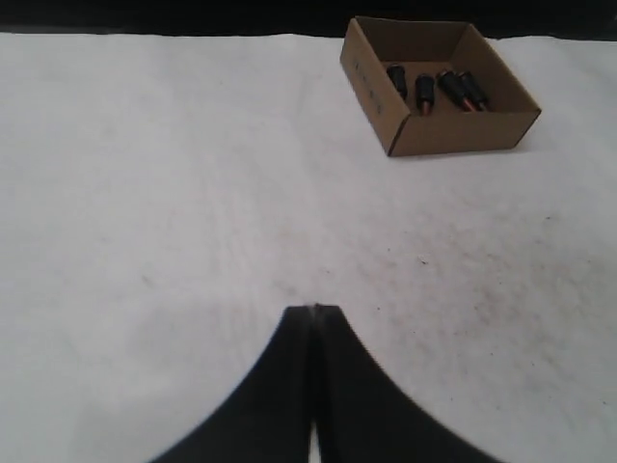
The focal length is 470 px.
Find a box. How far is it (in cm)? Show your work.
Position in the image: (452, 135)
Edge pixels: (352, 86), (523, 86)
Apparent size = 523 - 352 = 171 px
True size ~ 16.9 cm
Distance from the camera = focal length * true size / apparent size = 470 * 16.9 / 171 = 46.5 cm
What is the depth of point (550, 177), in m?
0.482
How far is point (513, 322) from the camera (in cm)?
36.4
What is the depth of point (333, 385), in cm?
8.2
